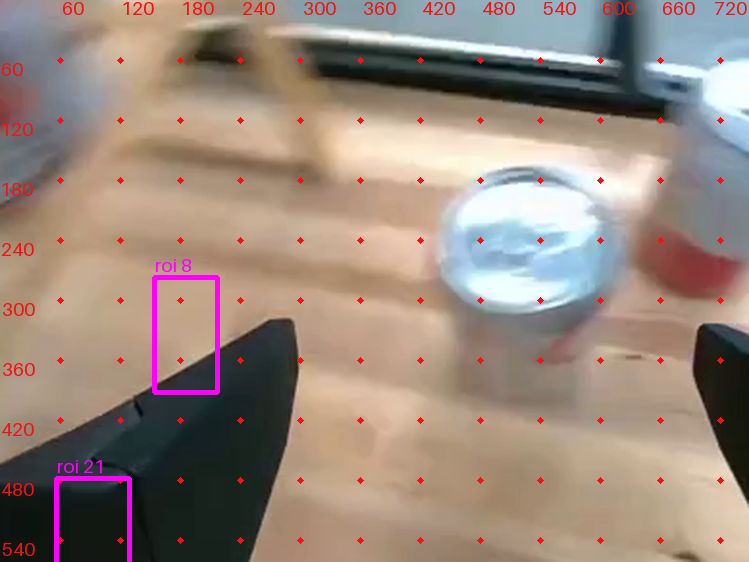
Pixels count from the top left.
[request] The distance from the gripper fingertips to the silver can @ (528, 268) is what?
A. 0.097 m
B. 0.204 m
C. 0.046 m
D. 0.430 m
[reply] A
